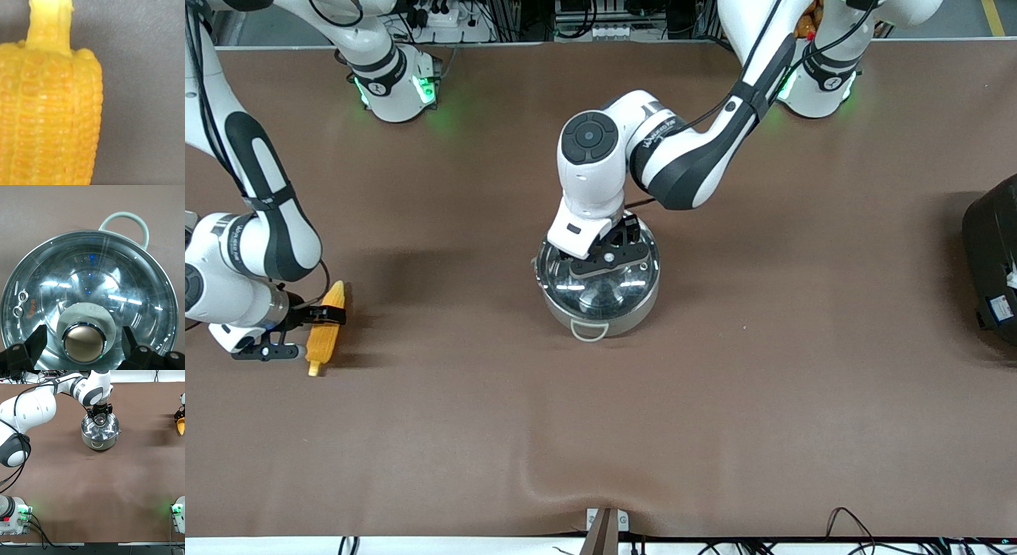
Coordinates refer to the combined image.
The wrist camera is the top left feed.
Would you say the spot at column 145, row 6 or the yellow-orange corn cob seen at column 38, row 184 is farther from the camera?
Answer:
I'd go with the spot at column 145, row 6.
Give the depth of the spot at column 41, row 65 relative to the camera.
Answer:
Estimated at 4.5 in.
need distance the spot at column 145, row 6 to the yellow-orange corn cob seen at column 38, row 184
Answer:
About 3.5 in apart.
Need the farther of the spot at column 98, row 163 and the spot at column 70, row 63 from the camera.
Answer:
The spot at column 98, row 163 is the farther one.
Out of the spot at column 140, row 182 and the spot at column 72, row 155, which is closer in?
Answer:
The spot at column 72, row 155 is in front.
